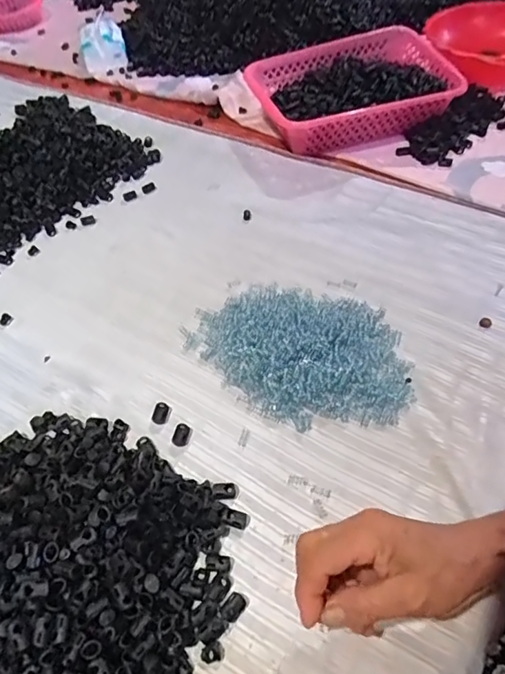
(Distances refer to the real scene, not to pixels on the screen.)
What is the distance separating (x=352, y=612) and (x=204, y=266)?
0.425 m

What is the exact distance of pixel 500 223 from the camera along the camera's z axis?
65.7 centimetres

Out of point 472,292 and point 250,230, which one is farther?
point 250,230

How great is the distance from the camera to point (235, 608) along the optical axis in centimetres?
37.7

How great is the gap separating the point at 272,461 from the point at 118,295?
28.1cm

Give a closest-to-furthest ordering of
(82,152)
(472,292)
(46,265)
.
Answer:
(472,292) → (46,265) → (82,152)

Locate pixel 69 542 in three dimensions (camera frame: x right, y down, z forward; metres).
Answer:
(-0.140, 0.156, 0.379)

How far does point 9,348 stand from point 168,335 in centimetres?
18.2

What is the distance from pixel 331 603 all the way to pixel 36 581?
21.3cm

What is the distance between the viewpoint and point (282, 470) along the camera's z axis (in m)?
0.452

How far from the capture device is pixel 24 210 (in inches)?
27.29

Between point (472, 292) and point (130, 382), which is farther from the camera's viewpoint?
point (472, 292)

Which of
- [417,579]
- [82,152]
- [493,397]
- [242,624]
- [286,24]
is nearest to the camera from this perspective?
[417,579]

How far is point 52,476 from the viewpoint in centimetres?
42.3

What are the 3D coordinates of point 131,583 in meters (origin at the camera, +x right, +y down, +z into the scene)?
(-0.091, 0.185, 0.376)

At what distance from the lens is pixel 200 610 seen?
0.374 m

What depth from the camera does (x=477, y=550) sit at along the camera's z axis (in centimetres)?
31.6

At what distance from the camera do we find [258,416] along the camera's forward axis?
486 millimetres

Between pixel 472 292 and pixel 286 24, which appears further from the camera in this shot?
pixel 286 24

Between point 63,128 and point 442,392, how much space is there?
26.89 inches

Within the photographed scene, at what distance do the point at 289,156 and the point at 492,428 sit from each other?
49.9 centimetres

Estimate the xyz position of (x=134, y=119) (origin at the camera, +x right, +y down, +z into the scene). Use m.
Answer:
(-0.209, -0.384, 0.868)

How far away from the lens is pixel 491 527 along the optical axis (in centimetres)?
33.3
